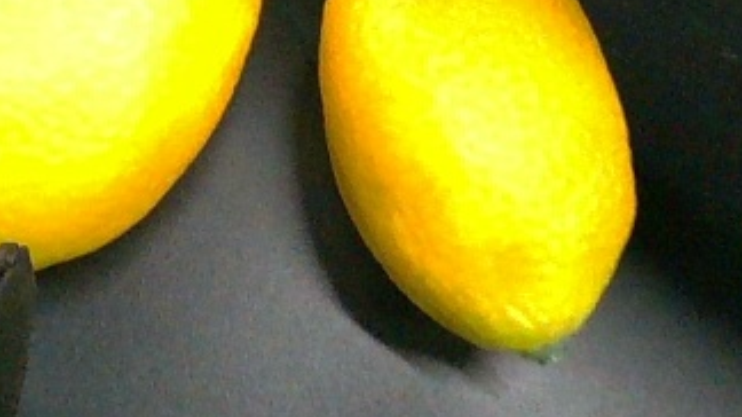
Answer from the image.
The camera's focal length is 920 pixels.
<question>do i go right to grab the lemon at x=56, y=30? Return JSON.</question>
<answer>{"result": false}</answer>
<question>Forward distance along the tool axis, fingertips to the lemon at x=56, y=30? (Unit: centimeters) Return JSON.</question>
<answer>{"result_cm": 4.5}</answer>
